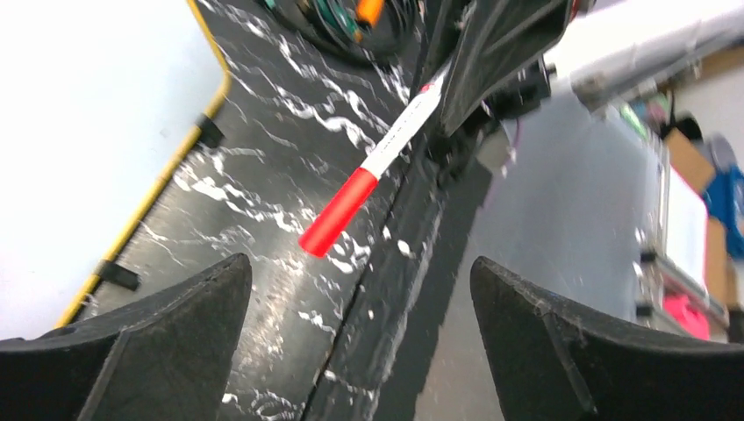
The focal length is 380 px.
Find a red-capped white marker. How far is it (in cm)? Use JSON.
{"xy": [324, 231], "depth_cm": 15.4}
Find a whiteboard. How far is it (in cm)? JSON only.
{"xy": [115, 78], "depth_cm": 26.6}
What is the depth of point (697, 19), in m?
0.367
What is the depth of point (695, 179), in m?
1.256
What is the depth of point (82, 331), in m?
0.071
